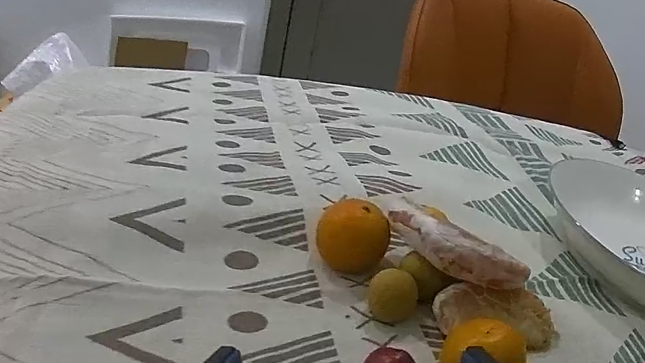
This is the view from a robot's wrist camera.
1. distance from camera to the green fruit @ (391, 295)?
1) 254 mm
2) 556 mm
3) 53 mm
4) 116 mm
1
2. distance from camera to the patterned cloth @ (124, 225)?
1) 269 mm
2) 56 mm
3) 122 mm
1
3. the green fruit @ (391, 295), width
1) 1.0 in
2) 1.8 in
1
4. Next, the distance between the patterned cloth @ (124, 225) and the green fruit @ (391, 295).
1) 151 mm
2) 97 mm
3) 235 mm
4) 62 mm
1
